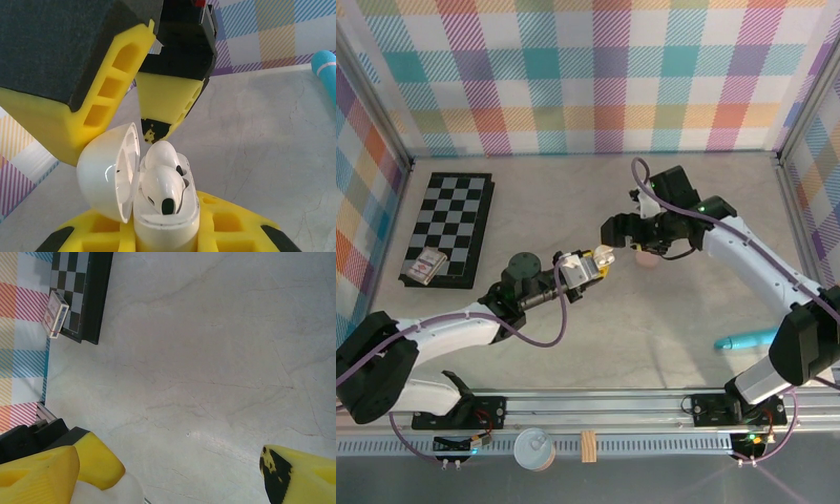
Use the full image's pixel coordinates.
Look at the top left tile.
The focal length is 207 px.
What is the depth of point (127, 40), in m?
0.06
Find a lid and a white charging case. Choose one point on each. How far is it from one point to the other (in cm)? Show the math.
Lid: at (109, 176), depth ≈ 5.5 cm
White charging case: at (167, 223), depth ≈ 5.3 cm
Offset across the image ≈ 1.9 cm
Depth offset = 5.5 - 5.3 = 0.2 cm
Distance = √(offset across the image² + depth offset²) = √(1.9² + 0.2²) = 1.9 cm
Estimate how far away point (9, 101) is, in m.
0.06
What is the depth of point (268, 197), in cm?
27.4
